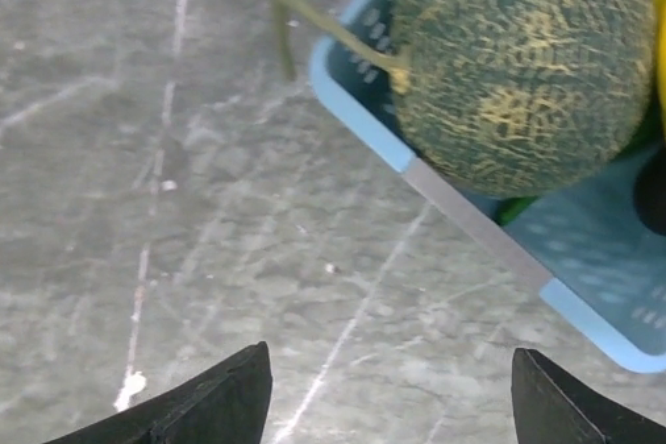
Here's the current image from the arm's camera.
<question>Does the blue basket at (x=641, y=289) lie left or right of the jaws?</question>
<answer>right</answer>
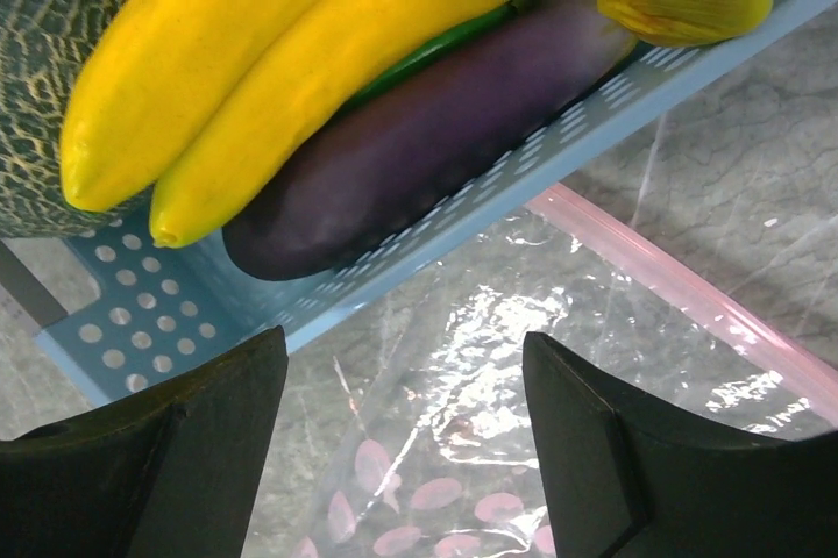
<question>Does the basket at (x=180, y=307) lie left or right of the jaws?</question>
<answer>left</answer>
